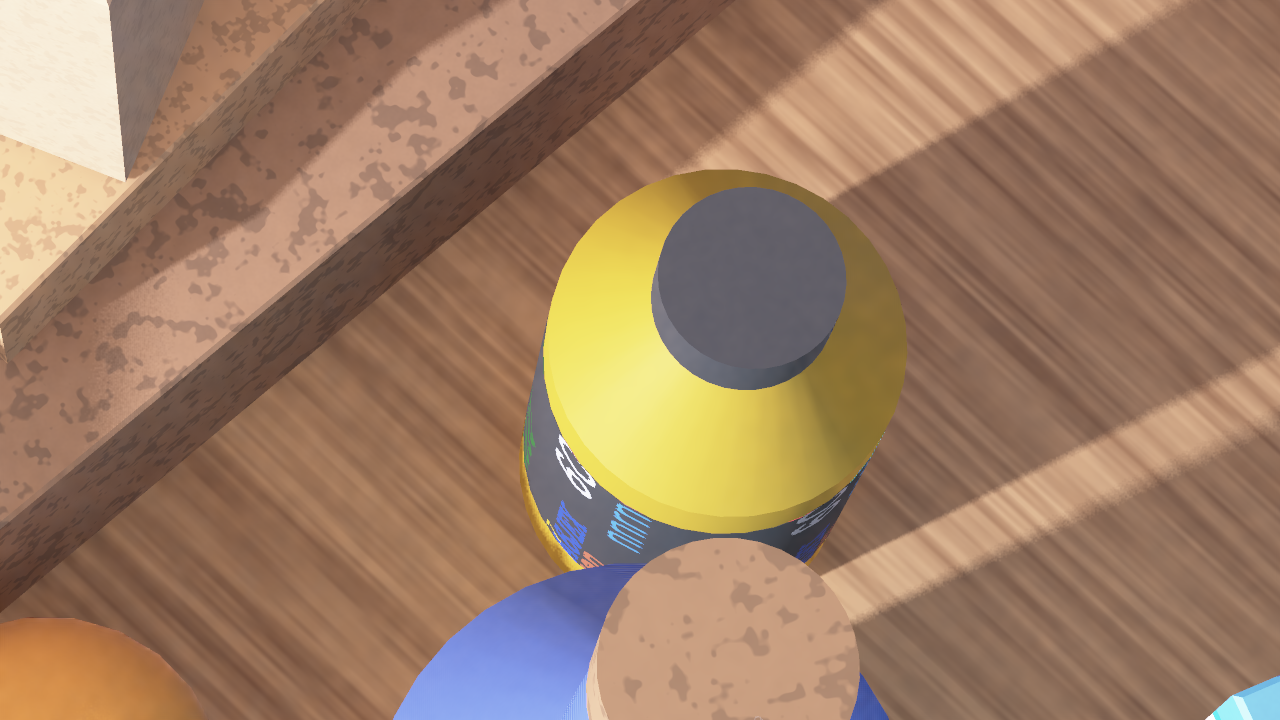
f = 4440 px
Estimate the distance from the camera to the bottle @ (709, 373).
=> Somewhere near 70.6 cm.
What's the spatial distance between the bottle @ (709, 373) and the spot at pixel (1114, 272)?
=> That's roughly 15.4 cm.
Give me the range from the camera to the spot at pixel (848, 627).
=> 50.6 cm from the camera.
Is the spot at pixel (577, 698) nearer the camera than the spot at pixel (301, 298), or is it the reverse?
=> The spot at pixel (577, 698) sits closer.
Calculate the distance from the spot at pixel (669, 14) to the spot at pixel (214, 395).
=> Approximately 10.9 cm.
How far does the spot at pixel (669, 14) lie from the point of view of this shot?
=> Its depth is about 81.2 cm.
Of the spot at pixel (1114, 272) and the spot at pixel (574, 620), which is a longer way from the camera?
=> The more distant is the spot at pixel (1114, 272).
